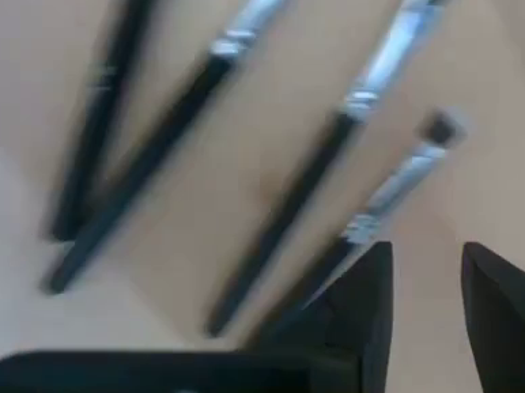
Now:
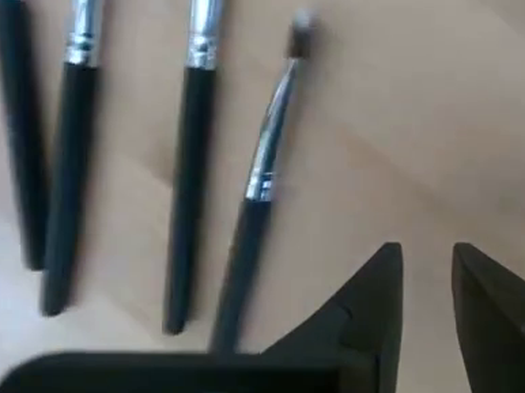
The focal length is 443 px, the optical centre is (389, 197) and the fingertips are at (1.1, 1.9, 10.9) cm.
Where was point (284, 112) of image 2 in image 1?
[418, 180]
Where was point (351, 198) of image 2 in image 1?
[426, 261]
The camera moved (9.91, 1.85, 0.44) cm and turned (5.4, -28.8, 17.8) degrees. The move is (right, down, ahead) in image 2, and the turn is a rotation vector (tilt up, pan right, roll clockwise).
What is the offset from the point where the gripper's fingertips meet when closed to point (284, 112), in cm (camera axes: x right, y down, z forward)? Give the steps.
In image 1: (418, 180)
Lens distortion: small
Without the rotation = (418, 180) rotated by (-5.4, 28.8, -17.8) degrees = (666, 174)
Disparity in x = 666 − 284 = 382 px
Pixels from centre = 666 − 389 = 277 px
Depth = (focal length × move right − pixels from centre × move ahead) ÷ disparity = (443 × 9.91 − 277 × 0.44) ÷ 382 = (4390.13 − 121.88) ÷ 382 = 4268.25 ÷ 382 = 11.2 cm
Right of the camera = (x − centre x) × depth ÷ focal length = (284 − 389) × 11.2 ÷ 443 = -2.7 cm
Down from the camera = (y − centre y) × depth ÷ focal length = (112 − 197) × 11.2 ÷ 443 = -2.1 cm
Offset = (right, down, depth) − fingertips = (-2.7, -2.1, 11.2) − (1.1, 1.9, 10.9) = (-3.8, -4.0, 0.3) cm
If I closed now, would that point be between the fingertips? no
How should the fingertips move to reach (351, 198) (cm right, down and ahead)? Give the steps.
In image 1: (426, 261)
Lens distortion: small
Without the rotation = (426, 261) rotated by (-5.4, 28.8, -17.8) degrees = (714, 265)
Disparity in x = 714 − 351 = 363 px
Pixels from centre = 714 − 389 = 325 px
Depth = (focal length × move right − pixels from centre × move ahead) ÷ disparity = (443 × 9.91 − 325 × 0.44) ÷ 363 = (4390.13 − 143) ÷ 363 = 4247.13 ÷ 363 = 11.7 cm
Right of the camera = (x − centre x) × depth ÷ focal length = (351 − 389) × 11.7 ÷ 443 = -1.0 cm
Down from the camera = (y − centre y) × depth ÷ focal length = (198 − 197) × 11.7 ÷ 443 = 0.0 cm
Offset = (right, down, depth) − fingertips = (-1.0, 0.0, 11.7) − (1.1, 1.9, 10.9) = (-2.1, -1.9, 0.8) cm
If I closed now, would that point be between the fingertips? maybe
